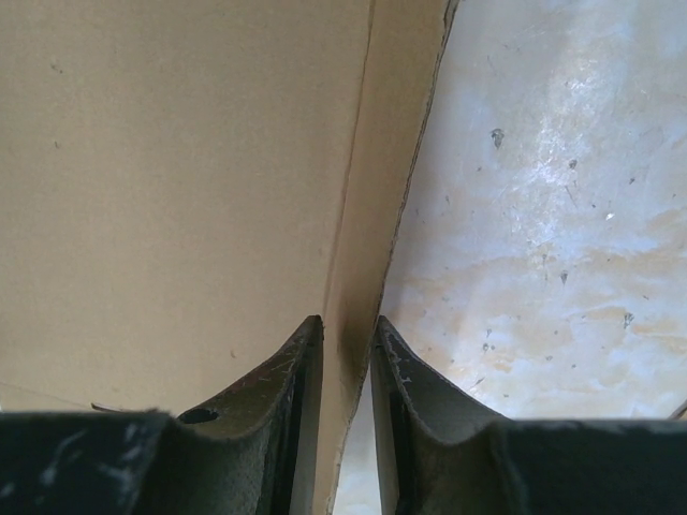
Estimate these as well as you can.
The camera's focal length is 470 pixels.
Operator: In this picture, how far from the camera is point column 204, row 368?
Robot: 219 mm.
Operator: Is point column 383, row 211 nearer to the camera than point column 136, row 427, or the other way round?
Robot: Point column 136, row 427.
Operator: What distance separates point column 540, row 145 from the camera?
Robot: 145 mm.
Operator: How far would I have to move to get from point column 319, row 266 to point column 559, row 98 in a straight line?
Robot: 100 mm.
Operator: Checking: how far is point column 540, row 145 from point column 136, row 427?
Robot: 144 mm.
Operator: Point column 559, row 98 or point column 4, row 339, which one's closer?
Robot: Point column 559, row 98.
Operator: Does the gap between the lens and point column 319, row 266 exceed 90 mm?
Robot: Yes.
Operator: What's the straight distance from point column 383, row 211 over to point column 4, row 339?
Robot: 204 mm.
